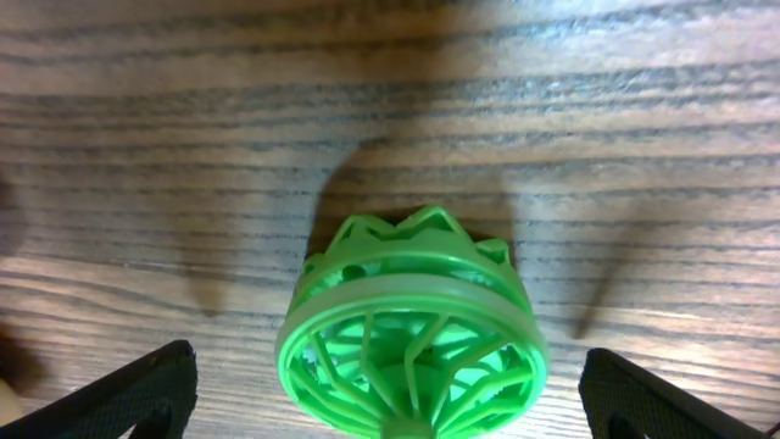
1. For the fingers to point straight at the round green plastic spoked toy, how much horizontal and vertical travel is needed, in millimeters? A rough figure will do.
4 right, then 27 up
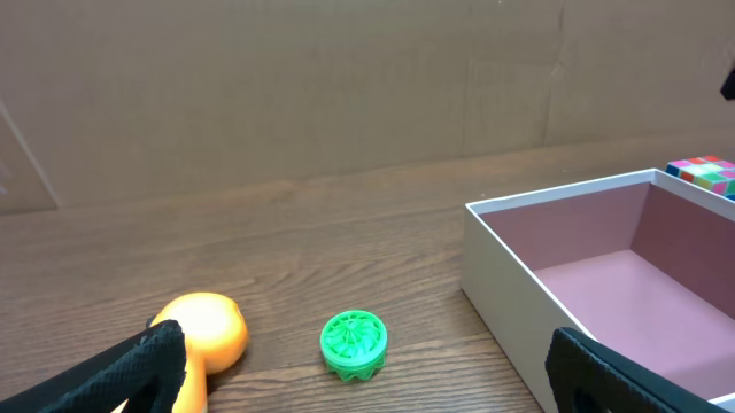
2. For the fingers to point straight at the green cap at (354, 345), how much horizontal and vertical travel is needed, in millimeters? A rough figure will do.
11 left, then 140 down
